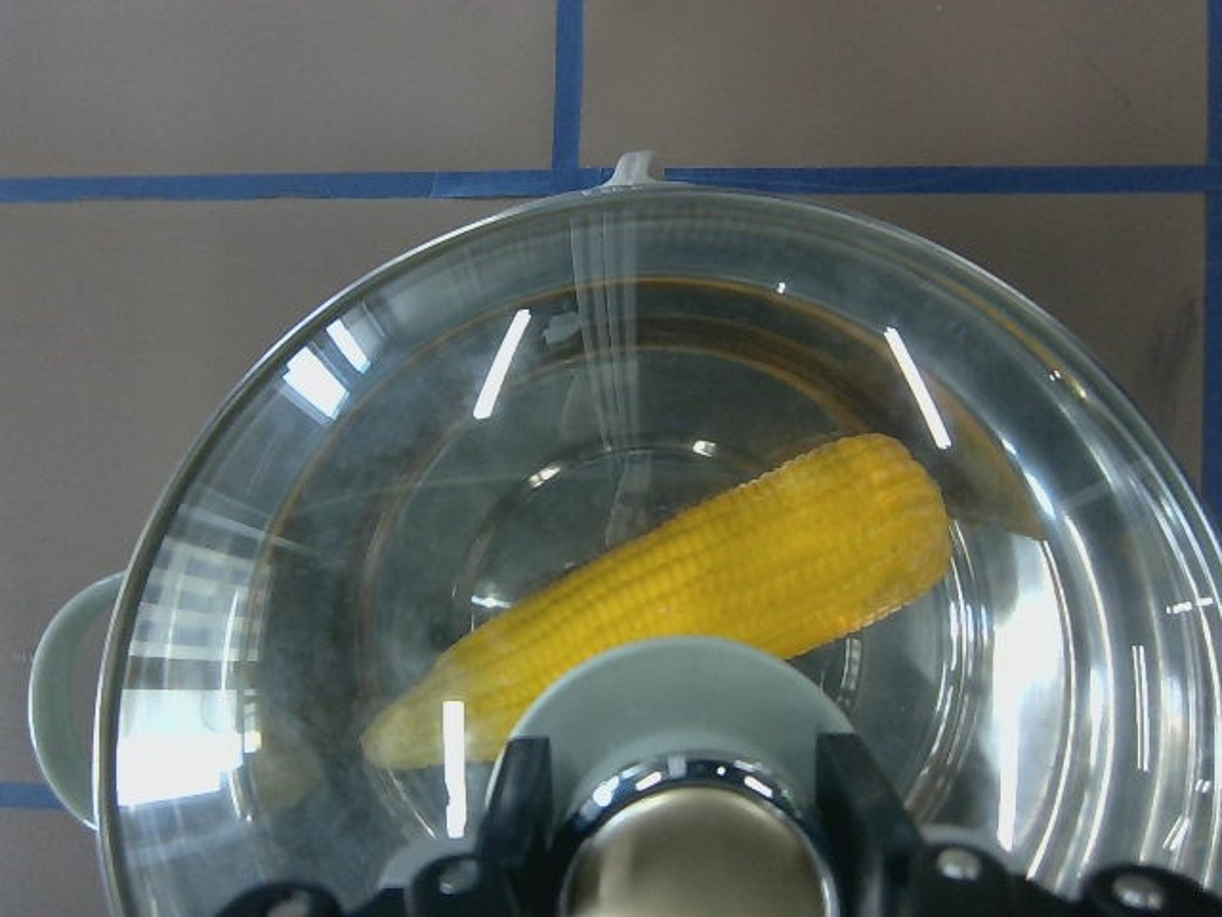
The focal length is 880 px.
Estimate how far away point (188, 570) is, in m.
0.20
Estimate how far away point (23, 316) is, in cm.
34.1
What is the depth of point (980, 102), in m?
0.33
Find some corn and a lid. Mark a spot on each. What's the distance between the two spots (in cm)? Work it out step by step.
Corn: pixel (808, 553), depth ≈ 23.6 cm
Lid: pixel (562, 373), depth ≈ 24.7 cm
Difference in the image plane ≈ 8.3 cm
Depth difference = 24.7 - 23.6 = 1.1 cm
Total distance = sqrt(difference in the image plane^2 + depth difference^2) = sqrt(8.3^2 + 1.1^2) = 8.4 cm
